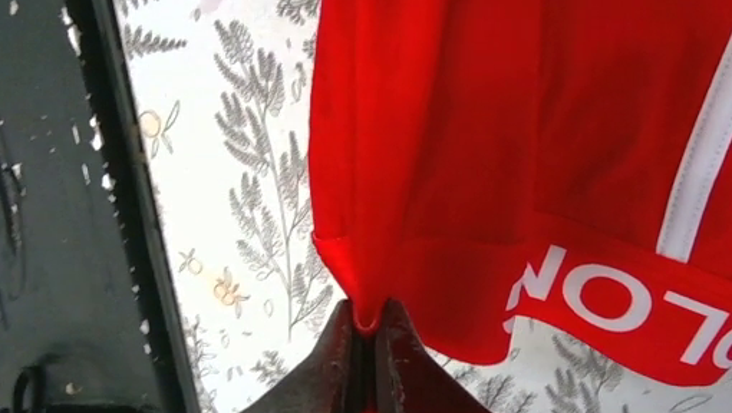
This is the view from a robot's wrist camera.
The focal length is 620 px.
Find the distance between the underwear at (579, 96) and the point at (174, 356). approximately 17.5 centimeters
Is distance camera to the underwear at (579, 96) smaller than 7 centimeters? no
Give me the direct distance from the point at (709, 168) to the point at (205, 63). approximately 15.1 centimeters
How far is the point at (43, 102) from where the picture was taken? approximately 21.8 centimeters
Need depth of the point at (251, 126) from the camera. approximately 20.5 centimeters
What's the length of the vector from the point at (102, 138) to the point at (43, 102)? approximately 2.4 centimeters
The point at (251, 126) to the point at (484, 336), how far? approximately 10.1 centimeters
